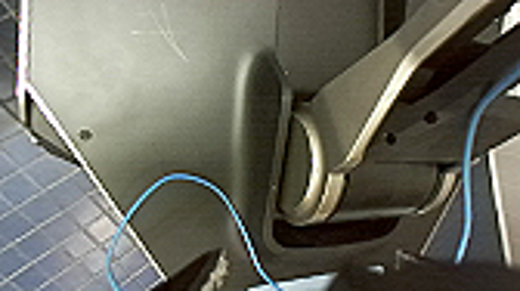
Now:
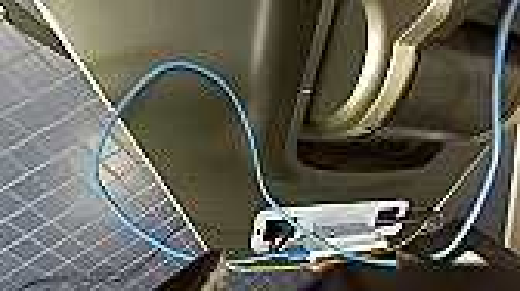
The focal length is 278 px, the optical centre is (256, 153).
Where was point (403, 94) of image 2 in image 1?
[345, 191]
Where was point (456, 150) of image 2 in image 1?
[416, 215]
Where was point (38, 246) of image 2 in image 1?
out of view
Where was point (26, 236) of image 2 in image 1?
out of view
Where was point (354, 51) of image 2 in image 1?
[305, 160]
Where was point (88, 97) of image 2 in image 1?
[90, 188]
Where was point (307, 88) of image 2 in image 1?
[275, 184]
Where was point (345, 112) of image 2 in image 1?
[305, 206]
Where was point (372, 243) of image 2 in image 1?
out of view
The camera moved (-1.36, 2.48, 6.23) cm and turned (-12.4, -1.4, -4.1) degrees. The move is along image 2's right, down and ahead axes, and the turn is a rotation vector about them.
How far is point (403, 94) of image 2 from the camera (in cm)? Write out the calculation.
Match in image 1: (345, 191)
Lens distortion: small
With the camera's turn undone = (345, 191) rotated by (12.4, 1.4, 4.1) degrees = (351, 137)
Shift in x = 351 - 403 = -52 px
Pixels from centre = 351 - 256 = 95 px
Depth = (focal length * move right - pixels from centre * move ahead) / shift = (278 * (-1.36) - 95 * 6.23) / (-52) = (-378.08 - 591.85) / (-52) = -969.93 / (-52) = 18.7 cm
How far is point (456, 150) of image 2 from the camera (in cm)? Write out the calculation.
Match in image 1: (416, 215)
Lens distortion: small
With the camera's turn undone = (416, 215) rotated by (12.4, 1.4, 4.1) degrees = (418, 166)
Shift in x = 418 - 456 = -38 px
Pixels from centre = 418 - 256 = 162 px
Depth = (focal length * move right - pixels from centre * move ahead) / shift = (278 * (-1.36) - 162 * 6.23) / (-38) = (-378.08 - 1009.26) / (-38) = -1387.34 / (-38) = 36.5 cm
